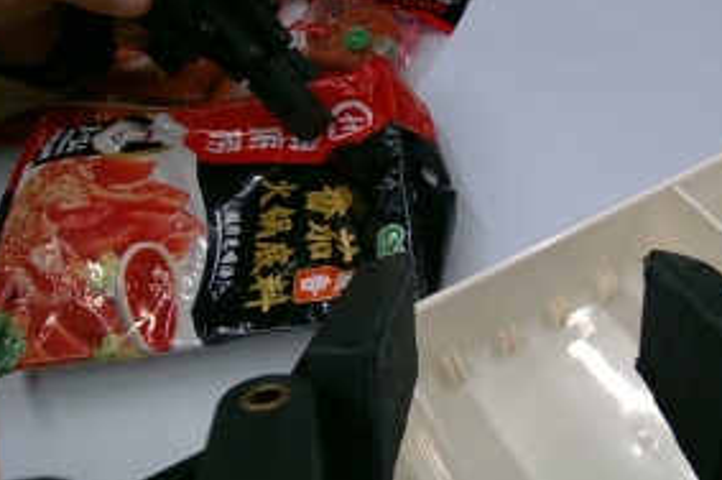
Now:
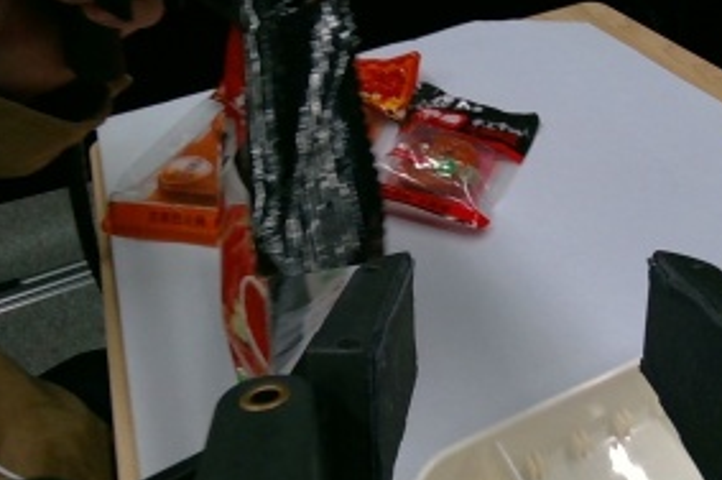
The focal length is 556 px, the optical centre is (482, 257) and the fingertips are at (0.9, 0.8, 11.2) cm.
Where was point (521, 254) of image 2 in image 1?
[450, 131]
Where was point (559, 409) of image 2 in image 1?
[473, 295]
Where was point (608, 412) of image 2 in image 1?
[539, 298]
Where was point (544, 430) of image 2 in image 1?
[462, 323]
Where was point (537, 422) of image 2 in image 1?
[451, 313]
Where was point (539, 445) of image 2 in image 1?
[457, 340]
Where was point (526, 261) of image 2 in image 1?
[454, 140]
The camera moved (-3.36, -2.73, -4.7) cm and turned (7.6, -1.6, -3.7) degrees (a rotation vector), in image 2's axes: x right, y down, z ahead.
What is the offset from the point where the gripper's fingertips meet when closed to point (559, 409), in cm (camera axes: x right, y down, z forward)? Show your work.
Same point in image 1: (473, 295)
Lens distortion: small
Corrected for the turn = (473, 295) rotated by (-7.6, 1.6, 3.7) degrees = (484, 370)
Parallax in x = 484 - 559 = -75 px
Pixels from centre = 484 - 482 = 2 px
Depth = (focal length × move right - pixels from centre × move ahead) / parallax = (556 × (-3.36) - 2 × (-4.7)) / (-75) = (-1868.16 - (-9.4)) / (-75) = -1858.76 / (-75) = 24.8 cm
Right of the camera = (x - centre x) × depth / focal length = (559 - 482) × 24.8 / 556 = 3.4 cm
Down from the camera = (y - centre y) × depth / focal length = (409 - 257) × 24.8 / 556 = 6.8 cm
From the fingertips = (right, down, depth) - fingertips = (3.4, 6.8, 24.8) - (0.9, 0.8, 11.2) = (2.5, 6.0, 13.6) cm
If I closed now, would that point be between the fingertips? no
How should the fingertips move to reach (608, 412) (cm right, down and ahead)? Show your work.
Same point in image 1: (539, 298)
Lens distortion: small
Corrected for the turn = (539, 298) rotated by (-7.6, 1.6, 3.7) degrees = (551, 378)
Parallax in x = 551 - 608 = -57 px
Pixels from centre = 551 - 482 = 69 px
Depth = (focal length × move right - pixels from centre × move ahead) / parallax = (556 × (-3.36) - 69 × (-4.7)) / (-57) = (-1868.16 - (-324.3)) / (-57) = -1543.86 / (-57) = 27.1 cm
Right of the camera = (x - centre x) × depth / focal length = (608 - 482) × 27.1 / 556 = 6.1 cm
Down from the camera = (y - centre y) × depth / focal length = (412 - 257) × 27.1 / 556 = 7.6 cm
From the fingertips = (right, down, depth) - fingertips = (6.1, 7.6, 27.1) - (0.9, 0.8, 11.2) = (5.2, 6.8, 15.9) cm
If I closed now, would that point be between the fingertips? no
